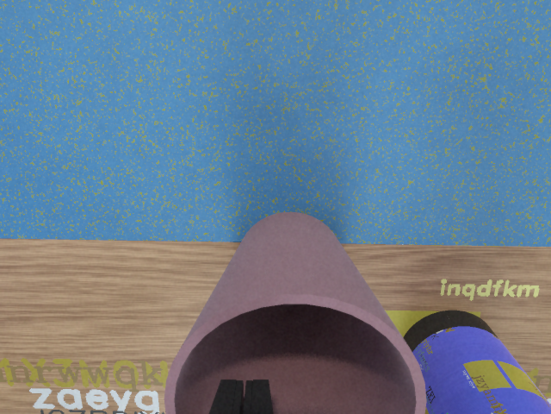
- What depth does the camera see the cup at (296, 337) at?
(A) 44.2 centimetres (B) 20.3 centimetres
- (B) 20.3 centimetres
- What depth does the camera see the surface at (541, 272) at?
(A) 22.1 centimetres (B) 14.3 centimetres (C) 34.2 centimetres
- (A) 22.1 centimetres
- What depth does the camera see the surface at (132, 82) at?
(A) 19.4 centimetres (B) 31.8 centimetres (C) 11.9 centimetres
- (A) 19.4 centimetres
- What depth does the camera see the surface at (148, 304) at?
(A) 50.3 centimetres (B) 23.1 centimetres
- (B) 23.1 centimetres
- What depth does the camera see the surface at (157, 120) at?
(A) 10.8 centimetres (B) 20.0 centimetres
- (B) 20.0 centimetres
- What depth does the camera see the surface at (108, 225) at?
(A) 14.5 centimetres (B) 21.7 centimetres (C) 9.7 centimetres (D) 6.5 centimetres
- (B) 21.7 centimetres
